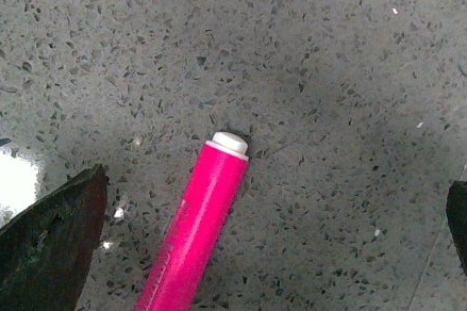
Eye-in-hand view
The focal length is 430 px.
Operator: From the wrist camera, does the pink pen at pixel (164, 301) show up left or right of the gripper?
(A) left
(B) right
Robot: (A) left
